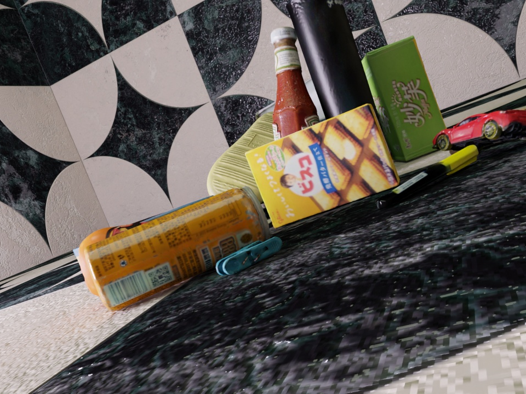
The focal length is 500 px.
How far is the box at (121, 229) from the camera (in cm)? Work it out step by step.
Opposite edges: (95, 295), (208, 196)
True size ≈ 18.3 cm
Apparent size = sqrt((208 - 95)^2 + (295 - 196)^2) = 150 px
Distance from the camera = focal length * true size / apparent size = 500 * 18.3 / 150 = 61.0 cm
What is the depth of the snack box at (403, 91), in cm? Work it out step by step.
Opposite edges: (384, 45), (423, 155)
True size ≈ 17.7 cm
Apparent size = sqrt((423 - 384)^2 + (155 - 45)^2) = 117 px
Distance from the camera = focal length * true size / apparent size = 500 * 17.7 / 117 = 75.6 cm
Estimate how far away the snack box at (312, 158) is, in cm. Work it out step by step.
Opposite edges: (258, 190), (386, 143)
True size ≈ 14.1 cm
Apparent size = sqrt((386 - 258)^2 + (190 - 143)^2) = 136 px
Distance from the camera = focal length * true size / apparent size = 500 * 14.1 / 136 = 51.8 cm
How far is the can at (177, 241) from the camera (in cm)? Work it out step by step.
Opposite edges: (94, 280), (262, 210)
True size ≈ 15.5 cm
Apparent size = sqrt((262 - 94)^2 + (280 - 210)^2) = 182 px
Distance from the camera = focal length * true size / apparent size = 500 * 15.5 / 182 = 42.6 cm
